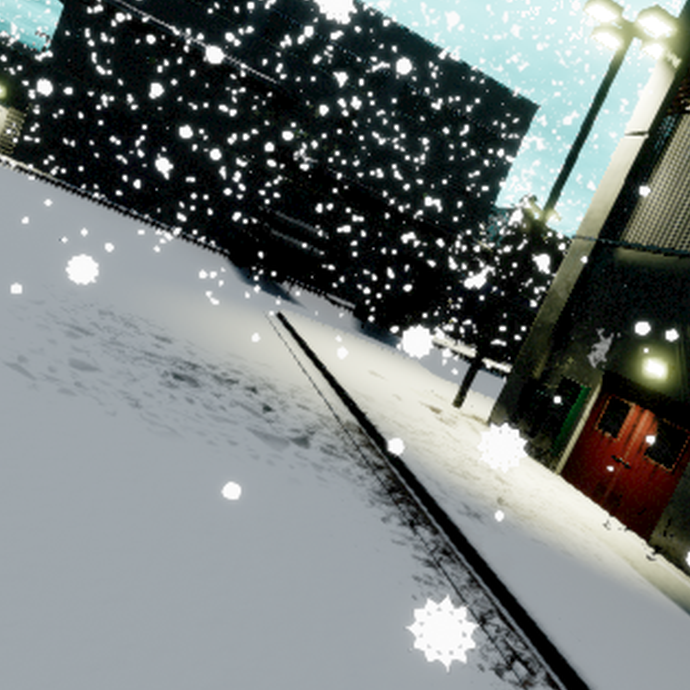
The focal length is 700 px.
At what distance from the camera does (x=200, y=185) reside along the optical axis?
38129 millimetres

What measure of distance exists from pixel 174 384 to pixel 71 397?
2262 millimetres

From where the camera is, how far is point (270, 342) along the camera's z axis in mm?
16784

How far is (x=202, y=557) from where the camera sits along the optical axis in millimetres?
5452

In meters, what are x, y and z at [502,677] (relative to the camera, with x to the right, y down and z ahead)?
(1.28, 2.69, 5.52)

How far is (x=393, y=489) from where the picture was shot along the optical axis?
9.09 metres

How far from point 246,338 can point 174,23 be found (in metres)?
26.8

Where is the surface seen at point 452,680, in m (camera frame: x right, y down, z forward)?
(0.81, 2.53, 5.17)

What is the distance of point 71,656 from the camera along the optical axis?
3818 millimetres

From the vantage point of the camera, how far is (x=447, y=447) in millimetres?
12194

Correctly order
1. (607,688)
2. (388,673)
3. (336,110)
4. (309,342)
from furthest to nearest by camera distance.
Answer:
(336,110)
(309,342)
(607,688)
(388,673)

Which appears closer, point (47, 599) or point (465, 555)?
point (47, 599)

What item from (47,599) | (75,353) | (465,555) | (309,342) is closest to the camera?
(47,599)

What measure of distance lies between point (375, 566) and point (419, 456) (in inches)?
160

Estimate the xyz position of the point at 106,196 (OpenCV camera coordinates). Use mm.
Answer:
(-12516, -7787, 37676)

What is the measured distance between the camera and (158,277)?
64.2 feet

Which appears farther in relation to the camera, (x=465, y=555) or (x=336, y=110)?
(x=336, y=110)

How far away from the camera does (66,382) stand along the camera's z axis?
810 centimetres

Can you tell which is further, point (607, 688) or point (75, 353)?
point (75, 353)

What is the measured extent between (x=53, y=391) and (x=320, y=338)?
1200 cm

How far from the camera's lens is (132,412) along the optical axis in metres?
8.03

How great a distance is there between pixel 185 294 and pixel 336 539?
12715 mm

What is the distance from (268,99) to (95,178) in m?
10.0
